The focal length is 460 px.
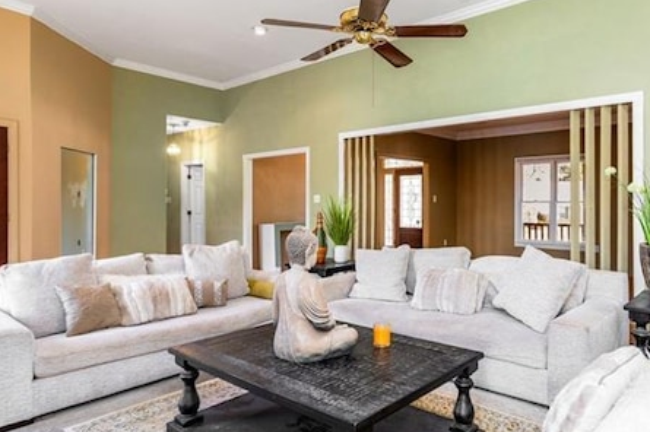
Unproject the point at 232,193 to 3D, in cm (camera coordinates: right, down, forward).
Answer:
(-150, -38, 790)

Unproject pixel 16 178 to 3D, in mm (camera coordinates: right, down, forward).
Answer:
(-3254, -401, 5270)

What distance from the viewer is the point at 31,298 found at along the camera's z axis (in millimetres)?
3180

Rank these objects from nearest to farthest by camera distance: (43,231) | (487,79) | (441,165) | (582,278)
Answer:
(582,278), (487,79), (43,231), (441,165)

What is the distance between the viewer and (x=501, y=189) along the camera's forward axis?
8035 mm

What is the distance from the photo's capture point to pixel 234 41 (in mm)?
5882

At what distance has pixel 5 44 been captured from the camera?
511 cm

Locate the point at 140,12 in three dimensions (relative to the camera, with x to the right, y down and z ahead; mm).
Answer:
(-1934, -2174, 5108)

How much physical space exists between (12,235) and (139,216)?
6.36 feet

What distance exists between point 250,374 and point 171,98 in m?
6.07

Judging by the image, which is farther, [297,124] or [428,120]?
[297,124]

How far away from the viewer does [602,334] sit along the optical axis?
2703mm

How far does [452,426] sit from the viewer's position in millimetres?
2447

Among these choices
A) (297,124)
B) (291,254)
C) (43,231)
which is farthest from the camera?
(297,124)

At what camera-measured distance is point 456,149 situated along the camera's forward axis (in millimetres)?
8646

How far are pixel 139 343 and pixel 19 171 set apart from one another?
3168 mm

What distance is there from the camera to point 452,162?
8.53 meters

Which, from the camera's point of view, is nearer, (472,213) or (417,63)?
(417,63)

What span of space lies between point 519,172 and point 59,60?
22.7 ft

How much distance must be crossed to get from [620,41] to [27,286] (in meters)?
4.86

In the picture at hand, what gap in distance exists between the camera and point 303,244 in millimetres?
2394

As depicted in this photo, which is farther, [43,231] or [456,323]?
[43,231]

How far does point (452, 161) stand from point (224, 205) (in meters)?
4.23
